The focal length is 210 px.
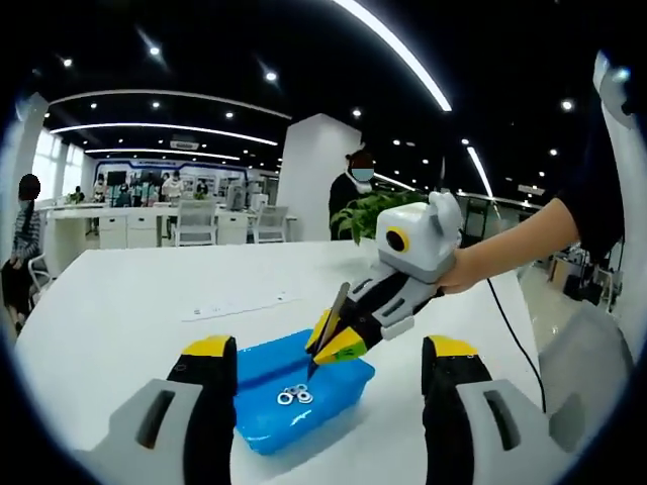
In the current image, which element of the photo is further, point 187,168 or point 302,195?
point 187,168

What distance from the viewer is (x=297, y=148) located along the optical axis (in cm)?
354.8

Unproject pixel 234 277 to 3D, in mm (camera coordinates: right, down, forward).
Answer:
(-274, 100, 576)

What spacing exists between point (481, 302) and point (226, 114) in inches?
194.32

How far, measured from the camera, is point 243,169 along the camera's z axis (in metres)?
5.45

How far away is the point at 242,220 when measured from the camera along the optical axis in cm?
254.8

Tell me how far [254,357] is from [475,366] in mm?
245

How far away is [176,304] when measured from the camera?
359 mm

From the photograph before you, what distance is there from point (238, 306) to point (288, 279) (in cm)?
22.8

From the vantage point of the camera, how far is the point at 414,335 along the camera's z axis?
380 mm

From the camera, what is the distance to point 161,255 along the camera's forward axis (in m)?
0.63

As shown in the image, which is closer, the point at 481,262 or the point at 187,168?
the point at 481,262

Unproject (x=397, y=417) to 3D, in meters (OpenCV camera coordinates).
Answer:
(0.085, 0.212, 0.184)

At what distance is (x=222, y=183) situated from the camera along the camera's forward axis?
16.866ft

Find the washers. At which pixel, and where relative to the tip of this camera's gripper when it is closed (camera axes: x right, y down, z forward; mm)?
(295,395), offset (-43, 131, 98)

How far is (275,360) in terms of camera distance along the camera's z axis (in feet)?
0.82

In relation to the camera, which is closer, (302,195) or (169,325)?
(169,325)

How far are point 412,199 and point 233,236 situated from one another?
2297 millimetres
